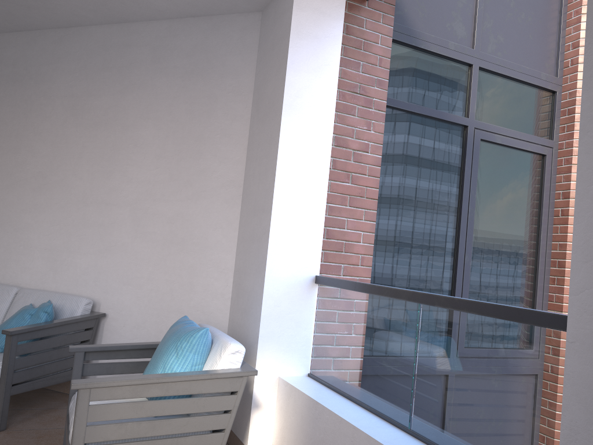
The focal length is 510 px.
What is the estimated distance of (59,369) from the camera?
3.44 m

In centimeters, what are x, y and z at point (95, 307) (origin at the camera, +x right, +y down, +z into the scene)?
(-152, 64, 388)

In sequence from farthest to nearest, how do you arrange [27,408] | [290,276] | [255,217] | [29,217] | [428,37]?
[29,217], [428,37], [27,408], [255,217], [290,276]

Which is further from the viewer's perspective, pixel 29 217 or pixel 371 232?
pixel 29 217

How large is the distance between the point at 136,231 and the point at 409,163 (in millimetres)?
2088

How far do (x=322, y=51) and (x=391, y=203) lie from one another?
1.19m

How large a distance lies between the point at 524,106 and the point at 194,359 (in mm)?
3433

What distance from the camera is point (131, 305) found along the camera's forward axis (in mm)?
3764

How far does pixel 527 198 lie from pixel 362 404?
8.60 ft

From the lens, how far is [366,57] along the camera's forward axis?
3.30 meters

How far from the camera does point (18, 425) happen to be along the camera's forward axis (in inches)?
125

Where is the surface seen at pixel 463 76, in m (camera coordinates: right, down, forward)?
(1.31, -1.15, 4.03)

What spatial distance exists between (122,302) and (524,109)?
3.58 metres

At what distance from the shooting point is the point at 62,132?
13.7 feet

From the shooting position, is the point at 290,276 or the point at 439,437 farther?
the point at 290,276

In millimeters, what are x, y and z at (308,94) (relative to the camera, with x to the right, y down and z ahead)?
(72, -774, 3113)

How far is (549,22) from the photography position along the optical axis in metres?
4.44

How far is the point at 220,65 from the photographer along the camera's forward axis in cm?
371

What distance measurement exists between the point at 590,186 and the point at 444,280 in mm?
2800

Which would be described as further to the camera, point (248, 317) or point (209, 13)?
point (209, 13)

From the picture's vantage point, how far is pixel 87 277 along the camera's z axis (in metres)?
3.93

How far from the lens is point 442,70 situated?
12.9ft

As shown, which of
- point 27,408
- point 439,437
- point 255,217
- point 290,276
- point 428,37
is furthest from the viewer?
point 428,37
